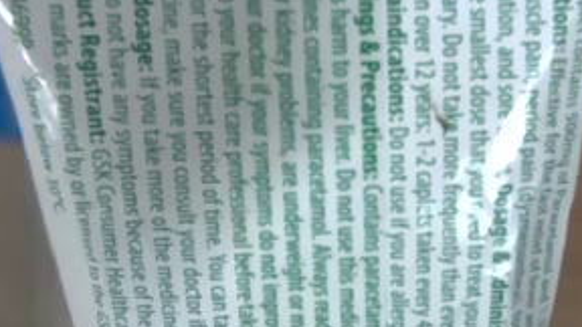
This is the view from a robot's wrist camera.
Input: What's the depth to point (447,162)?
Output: about 5.4 cm
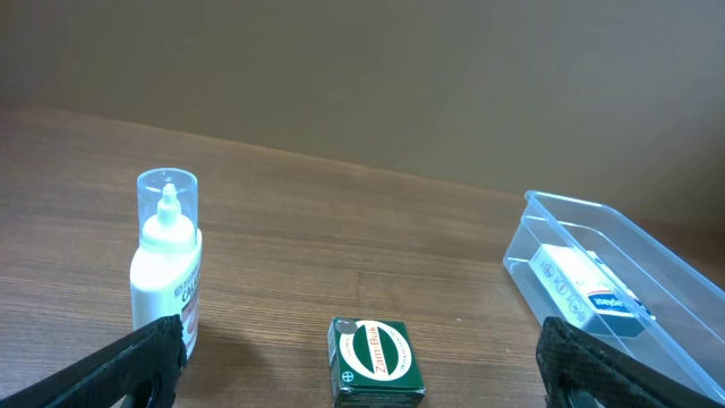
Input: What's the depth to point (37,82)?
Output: about 52.0 cm
